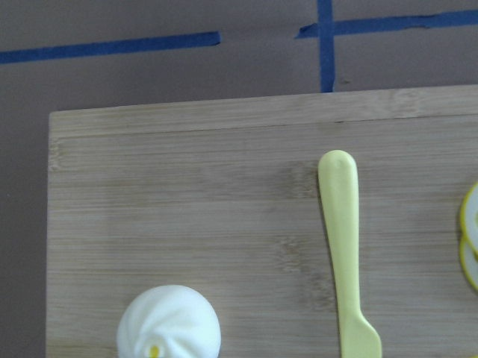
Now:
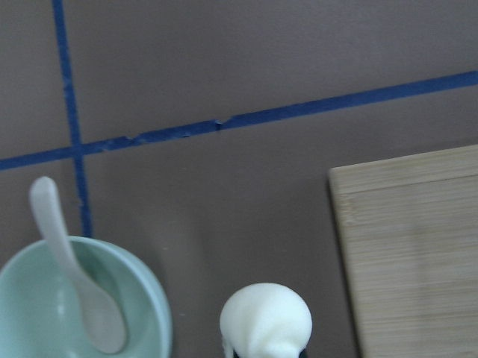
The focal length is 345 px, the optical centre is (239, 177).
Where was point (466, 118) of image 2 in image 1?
[185, 77]
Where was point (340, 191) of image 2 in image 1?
[52, 135]
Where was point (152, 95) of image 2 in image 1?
out of view
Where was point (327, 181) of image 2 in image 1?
[47, 125]
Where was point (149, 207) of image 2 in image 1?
out of view
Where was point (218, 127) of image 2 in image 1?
out of view
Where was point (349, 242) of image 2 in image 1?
[50, 187]
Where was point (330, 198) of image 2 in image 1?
[47, 142]
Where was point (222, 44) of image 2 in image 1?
out of view
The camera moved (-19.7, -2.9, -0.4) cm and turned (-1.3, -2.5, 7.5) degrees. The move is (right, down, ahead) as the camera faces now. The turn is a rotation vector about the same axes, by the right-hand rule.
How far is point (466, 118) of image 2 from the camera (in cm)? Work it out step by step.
Same point in image 1: (185, 77)
Lens distortion: small
Corrected for the turn = (185, 77) rotated by (1.3, 2.5, -7.5) degrees = (187, 76)
Shift in x = 187 - 466 = -279 px
Pixels from centre = 187 - 239 = -52 px
Depth = (focal length × move right - pixels from centre × move ahead) / shift = (345 × (-19.7) - (-52) × (-0.4)) / (-279) = (-6796.5 - 20.8) / (-279) = -6817.3 / (-279) = 24.4 cm
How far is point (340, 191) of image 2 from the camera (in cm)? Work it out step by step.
Same point in image 1: (52, 135)
Lens distortion: small
Corrected for the turn = (52, 135) rotated by (1.3, 2.5, -7.5) degrees = (66, 151)
Shift in x = 66 - 340 = -274 px
Pixels from centre = 66 - 239 = -173 px
Depth = (focal length × move right - pixels from centre × move ahead) / shift = (345 × (-19.7) - (-173) × (-0.4)) / (-274) = (-6796.5 - 69.2) / (-274) = -6865.7 / (-274) = 25.1 cm
